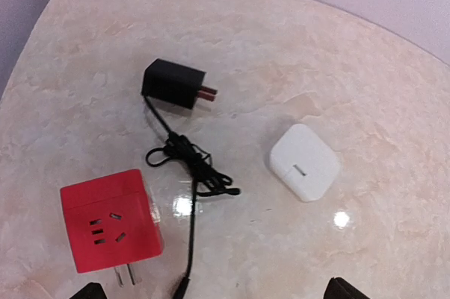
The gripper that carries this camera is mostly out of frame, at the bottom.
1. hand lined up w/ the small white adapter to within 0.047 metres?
no
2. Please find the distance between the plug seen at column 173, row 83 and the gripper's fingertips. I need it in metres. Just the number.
0.174
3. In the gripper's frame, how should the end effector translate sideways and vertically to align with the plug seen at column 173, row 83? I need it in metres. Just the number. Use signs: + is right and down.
[-0.033, -0.057]
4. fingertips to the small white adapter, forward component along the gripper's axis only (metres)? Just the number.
0.148
